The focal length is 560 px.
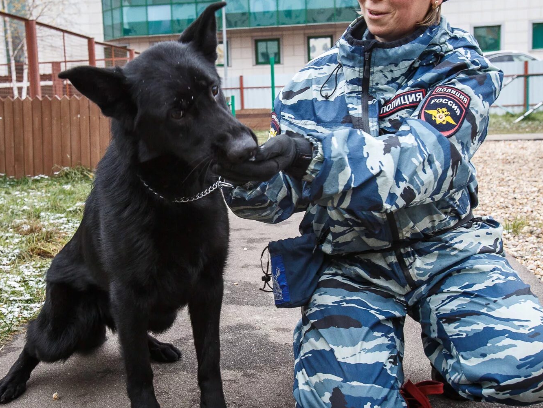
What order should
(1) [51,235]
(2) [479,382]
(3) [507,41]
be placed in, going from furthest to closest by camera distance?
(3) [507,41] > (1) [51,235] > (2) [479,382]

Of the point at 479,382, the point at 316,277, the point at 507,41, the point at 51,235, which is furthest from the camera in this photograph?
the point at 507,41

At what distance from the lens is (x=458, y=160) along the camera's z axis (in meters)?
1.79

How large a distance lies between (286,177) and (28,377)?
52.9 inches

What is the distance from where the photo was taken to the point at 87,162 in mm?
7890

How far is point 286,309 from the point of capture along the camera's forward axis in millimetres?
3108

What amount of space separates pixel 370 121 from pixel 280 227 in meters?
3.03

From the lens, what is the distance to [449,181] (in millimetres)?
1804

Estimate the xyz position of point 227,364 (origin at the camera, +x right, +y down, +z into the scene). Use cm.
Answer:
(-19, 69, 245)

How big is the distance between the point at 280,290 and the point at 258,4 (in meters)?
25.3

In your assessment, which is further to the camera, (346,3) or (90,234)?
(346,3)

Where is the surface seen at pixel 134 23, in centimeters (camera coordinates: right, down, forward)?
(-655, -864, 2672)

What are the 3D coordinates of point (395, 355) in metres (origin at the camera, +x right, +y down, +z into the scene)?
(0.43, 0.52, 1.93)

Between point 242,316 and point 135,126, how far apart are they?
146cm

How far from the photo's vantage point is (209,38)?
6.81 ft

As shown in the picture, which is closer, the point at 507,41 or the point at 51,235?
the point at 51,235

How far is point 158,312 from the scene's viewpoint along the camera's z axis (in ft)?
6.74

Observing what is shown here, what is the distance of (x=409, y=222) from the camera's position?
6.43 feet

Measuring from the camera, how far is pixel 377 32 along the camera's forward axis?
82.9 inches

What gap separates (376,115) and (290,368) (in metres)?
1.11

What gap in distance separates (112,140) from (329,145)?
0.85 meters

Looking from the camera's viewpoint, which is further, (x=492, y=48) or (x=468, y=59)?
(x=492, y=48)

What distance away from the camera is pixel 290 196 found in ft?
6.91
